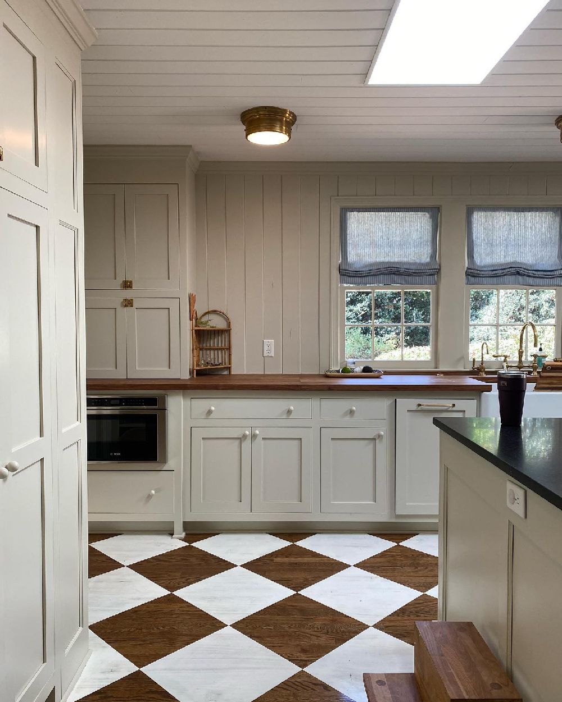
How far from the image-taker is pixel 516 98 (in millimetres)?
2768

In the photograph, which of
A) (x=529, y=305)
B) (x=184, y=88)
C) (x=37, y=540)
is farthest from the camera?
(x=529, y=305)

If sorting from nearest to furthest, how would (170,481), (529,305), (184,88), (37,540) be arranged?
(37,540)
(184,88)
(170,481)
(529,305)

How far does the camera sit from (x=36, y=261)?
173 cm

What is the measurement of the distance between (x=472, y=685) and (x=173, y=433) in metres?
2.39

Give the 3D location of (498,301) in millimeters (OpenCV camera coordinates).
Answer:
(1592, -360, 4117)

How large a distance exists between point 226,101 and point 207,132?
536 millimetres

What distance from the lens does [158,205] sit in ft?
11.9

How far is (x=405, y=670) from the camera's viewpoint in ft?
6.82

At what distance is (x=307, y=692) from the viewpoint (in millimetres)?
1966

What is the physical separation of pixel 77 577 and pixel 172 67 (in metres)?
2.11

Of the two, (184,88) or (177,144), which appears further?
(177,144)

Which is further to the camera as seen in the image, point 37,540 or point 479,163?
point 479,163

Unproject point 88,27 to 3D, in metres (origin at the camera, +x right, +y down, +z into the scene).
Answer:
(-0.70, -1.17, 2.04)

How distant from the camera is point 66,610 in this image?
1.96m

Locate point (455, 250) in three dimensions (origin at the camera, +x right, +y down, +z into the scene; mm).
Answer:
(1252, -720, 4031)

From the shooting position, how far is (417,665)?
1649 mm

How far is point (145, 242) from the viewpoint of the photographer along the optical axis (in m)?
3.65

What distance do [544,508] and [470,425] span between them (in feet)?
2.53

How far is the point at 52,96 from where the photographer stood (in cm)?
185

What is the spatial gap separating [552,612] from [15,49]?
2.00m

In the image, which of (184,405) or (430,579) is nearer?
(430,579)

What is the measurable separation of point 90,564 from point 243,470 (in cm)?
100
